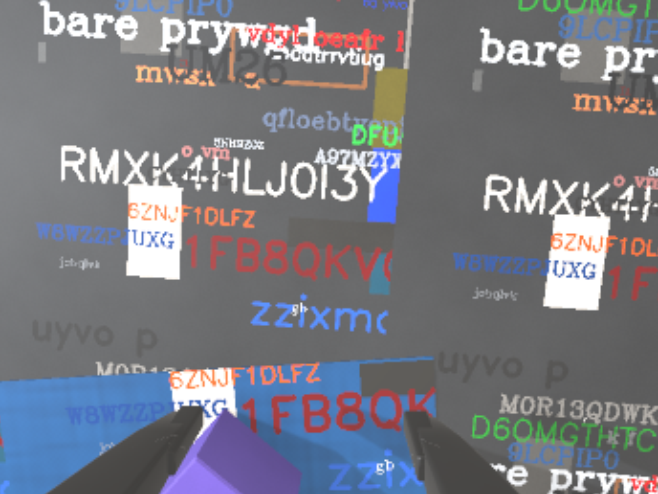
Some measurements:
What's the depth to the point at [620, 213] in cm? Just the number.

19.7

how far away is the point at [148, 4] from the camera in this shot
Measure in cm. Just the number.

19.7

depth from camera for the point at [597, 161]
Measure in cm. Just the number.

19.5

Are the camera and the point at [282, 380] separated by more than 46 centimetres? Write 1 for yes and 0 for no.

0

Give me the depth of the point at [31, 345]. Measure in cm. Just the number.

21.1

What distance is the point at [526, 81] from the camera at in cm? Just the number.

19.4

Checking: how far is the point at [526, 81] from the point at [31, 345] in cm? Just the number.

21.8

